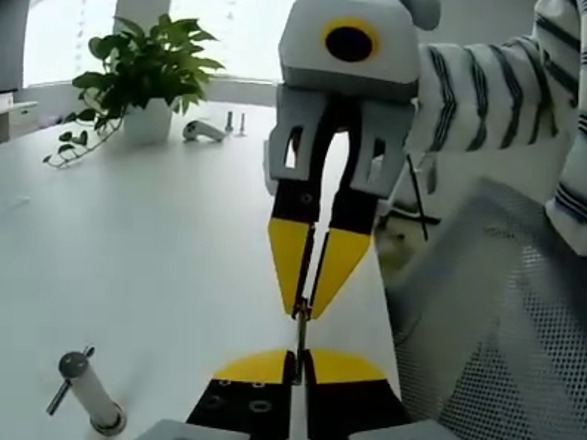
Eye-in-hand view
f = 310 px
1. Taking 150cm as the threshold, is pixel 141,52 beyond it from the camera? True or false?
False.
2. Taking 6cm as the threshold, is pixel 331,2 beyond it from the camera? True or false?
True.
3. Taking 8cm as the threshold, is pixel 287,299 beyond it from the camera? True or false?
True.
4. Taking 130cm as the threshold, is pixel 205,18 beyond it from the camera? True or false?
True.
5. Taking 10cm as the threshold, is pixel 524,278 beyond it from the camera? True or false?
True.
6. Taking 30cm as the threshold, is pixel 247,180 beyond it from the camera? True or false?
True.
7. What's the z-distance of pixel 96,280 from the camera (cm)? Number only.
27.3
